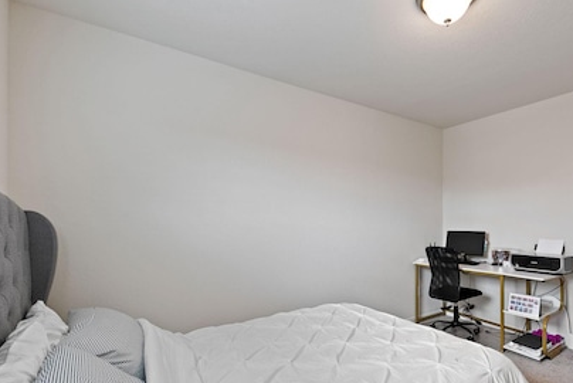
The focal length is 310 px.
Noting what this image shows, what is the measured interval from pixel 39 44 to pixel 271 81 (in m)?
1.50

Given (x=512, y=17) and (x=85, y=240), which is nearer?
(x=512, y=17)

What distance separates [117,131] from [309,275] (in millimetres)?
1869

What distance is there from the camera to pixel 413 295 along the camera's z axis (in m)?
3.50

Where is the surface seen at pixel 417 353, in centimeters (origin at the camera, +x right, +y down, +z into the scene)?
(71, 87, 150)

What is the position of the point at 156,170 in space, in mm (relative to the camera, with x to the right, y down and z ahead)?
(-875, -124, 2493)

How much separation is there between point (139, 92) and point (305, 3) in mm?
1309

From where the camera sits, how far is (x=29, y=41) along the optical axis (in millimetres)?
2310

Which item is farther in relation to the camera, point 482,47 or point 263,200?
point 263,200

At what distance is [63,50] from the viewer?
93.1 inches

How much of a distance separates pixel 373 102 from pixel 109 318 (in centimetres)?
292

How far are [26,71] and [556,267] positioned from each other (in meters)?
4.19

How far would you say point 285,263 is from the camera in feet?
9.35

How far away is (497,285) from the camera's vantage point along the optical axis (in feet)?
10.3

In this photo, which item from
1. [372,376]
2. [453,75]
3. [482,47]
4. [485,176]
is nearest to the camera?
[372,376]

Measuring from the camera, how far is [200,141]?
263cm

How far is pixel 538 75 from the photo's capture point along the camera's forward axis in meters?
2.44

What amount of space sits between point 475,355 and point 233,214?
1.99m

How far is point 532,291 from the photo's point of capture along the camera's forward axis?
9.20 ft

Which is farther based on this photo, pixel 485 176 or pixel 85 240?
pixel 485 176

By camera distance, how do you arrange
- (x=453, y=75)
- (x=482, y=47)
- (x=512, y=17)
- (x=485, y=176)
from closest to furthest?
(x=512, y=17) → (x=482, y=47) → (x=453, y=75) → (x=485, y=176)

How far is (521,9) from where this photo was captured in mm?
1744

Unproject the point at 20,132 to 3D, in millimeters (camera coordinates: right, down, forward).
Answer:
(-1511, -320, 2241)
